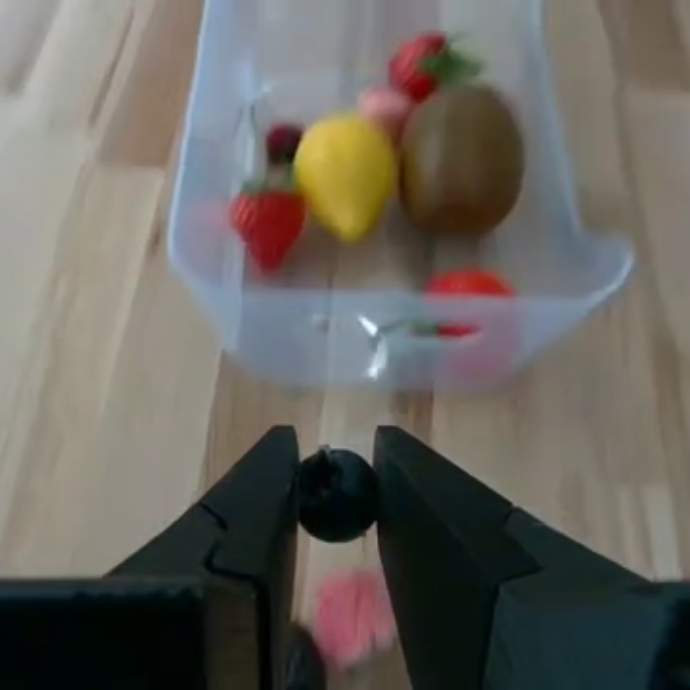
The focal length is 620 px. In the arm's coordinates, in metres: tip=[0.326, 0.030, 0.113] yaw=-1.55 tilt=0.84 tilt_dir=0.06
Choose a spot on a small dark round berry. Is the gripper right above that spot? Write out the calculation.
Small dark round berry: pixel (338, 495)
Where the gripper would land: (339, 570)
Gap right in the image: about -0.002 m
Gap up in the image: about -0.009 m (measured parallel to the ground, though from here the point appears above the landing spot)
Image right, in the arm's axes = (cos(yaw), sin(yaw)) = (cos(-1.55), sin(-1.55)) = (0.021, -1.000)
Image up, in the arm's axes = (-sin(yaw), cos(yaw)) = (1.000, 0.021)
Move = gap right * image right + gap up * image up = -0.002 * (0.021, -1.000) + (-0.009) * (1.000, 0.021) = (-0.009, 0.002) m
New position = tip + move = (0.326, 0.030) + (-0.009, 0.002) = (0.317, 0.032) m
Distance to move = sqrt((-0.009)^2 + 0.002^2) = 0.009 m
Lined up (within 0.02 m)? 0.009 < 0.02, so yes
